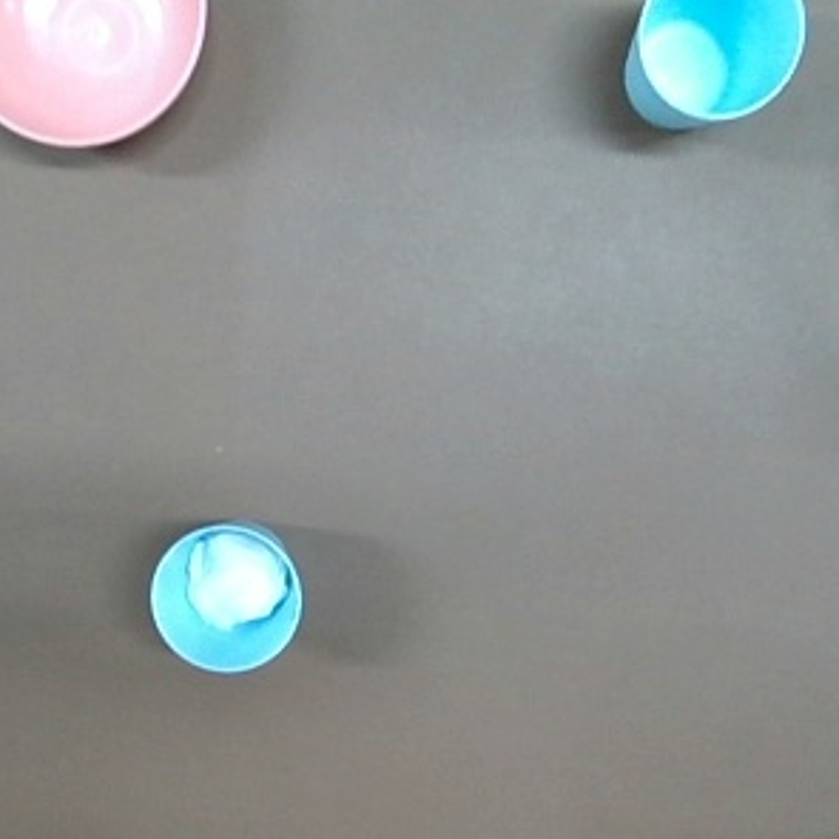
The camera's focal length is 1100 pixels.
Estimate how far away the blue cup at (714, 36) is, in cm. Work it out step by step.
Actual size ~ 8.5 cm
Edge pixels: (635, 36), (803, 36)
Size in the image = 803 - 635 = 168 px
Depth = focal length * actual size / size in the image = 1100 * 8.5 / 168 = 55.7 cm
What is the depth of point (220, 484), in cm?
64.0
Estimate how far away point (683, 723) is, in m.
0.660
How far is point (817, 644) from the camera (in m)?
0.648
